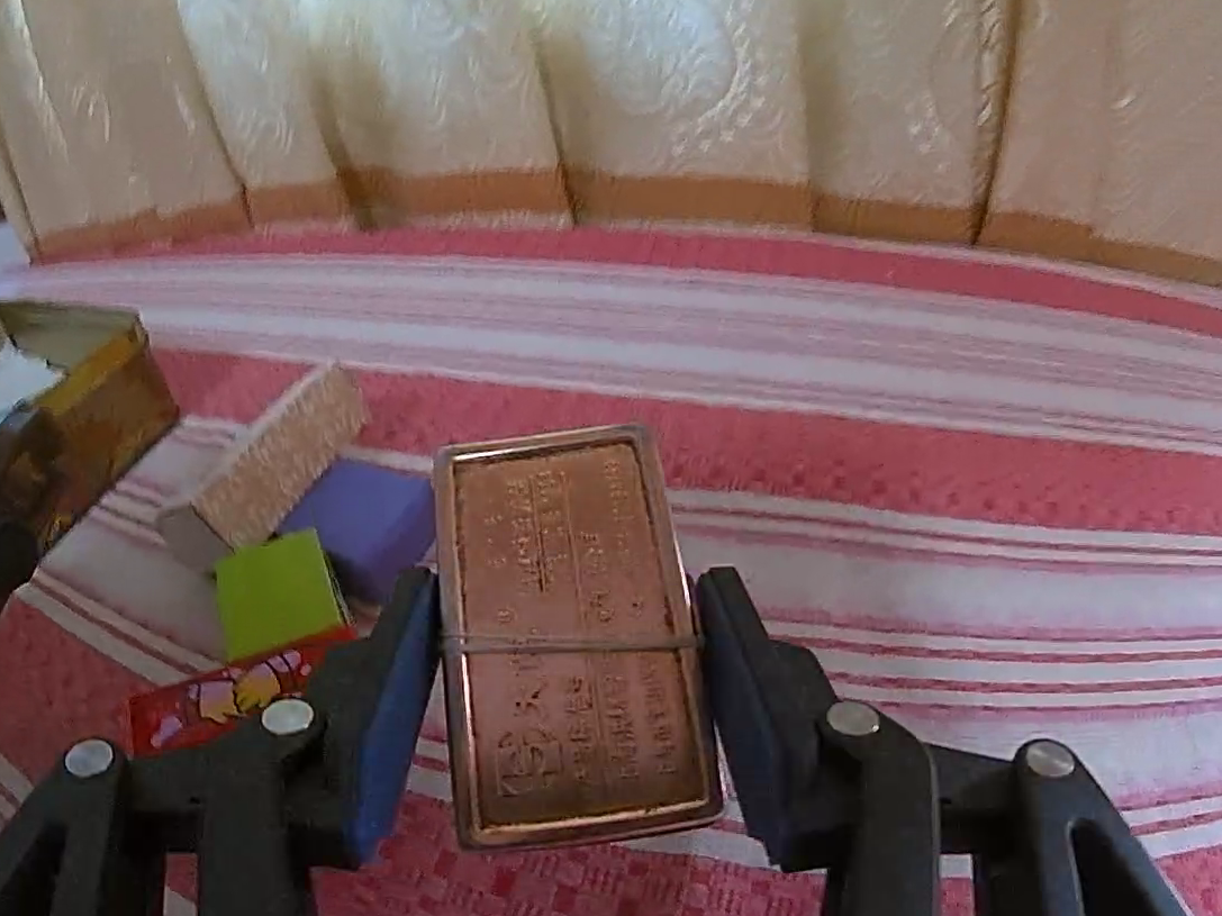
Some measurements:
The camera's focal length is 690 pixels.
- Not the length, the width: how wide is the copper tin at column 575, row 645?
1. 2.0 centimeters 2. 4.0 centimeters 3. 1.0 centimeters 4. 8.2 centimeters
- 2. 4.0 centimeters
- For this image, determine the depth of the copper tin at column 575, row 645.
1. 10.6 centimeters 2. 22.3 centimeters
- 1. 10.6 centimeters
